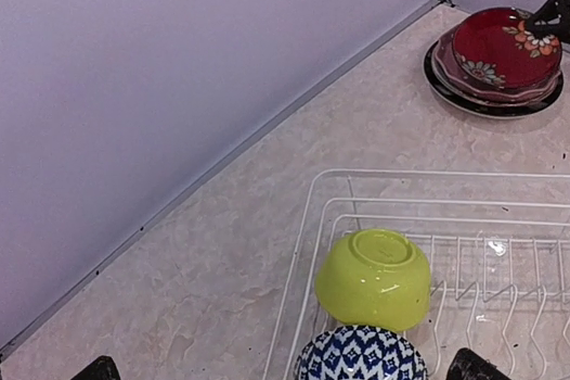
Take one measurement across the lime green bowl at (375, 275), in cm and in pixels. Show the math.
Real size ≈ 9.8 cm
Opposite edges: (320, 270), (430, 286)
Size in the image = √((430 − 320)² + (286 − 270)²) = 111 px
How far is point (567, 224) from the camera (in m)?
0.365
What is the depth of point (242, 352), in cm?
40.6
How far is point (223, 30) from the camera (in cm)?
50.1
